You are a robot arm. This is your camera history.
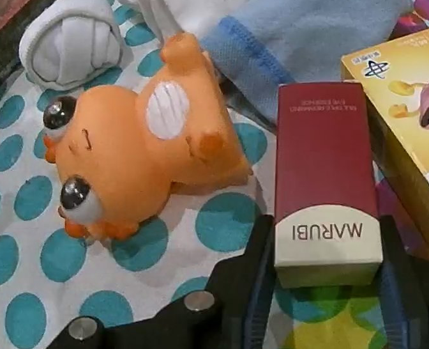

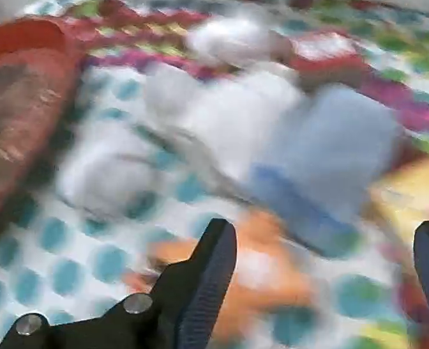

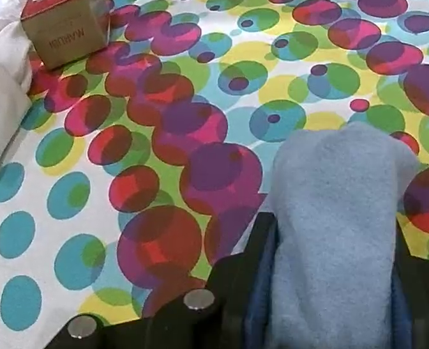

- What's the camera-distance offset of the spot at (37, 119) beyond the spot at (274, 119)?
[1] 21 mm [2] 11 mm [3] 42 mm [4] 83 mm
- 3
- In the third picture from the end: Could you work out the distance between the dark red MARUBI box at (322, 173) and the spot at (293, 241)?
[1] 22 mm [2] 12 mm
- 1
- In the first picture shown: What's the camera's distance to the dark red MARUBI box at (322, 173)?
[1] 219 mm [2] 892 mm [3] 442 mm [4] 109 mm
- 4
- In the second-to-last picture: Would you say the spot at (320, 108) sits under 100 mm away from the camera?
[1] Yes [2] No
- 2
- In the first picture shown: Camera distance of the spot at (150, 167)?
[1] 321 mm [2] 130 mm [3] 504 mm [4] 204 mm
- 2
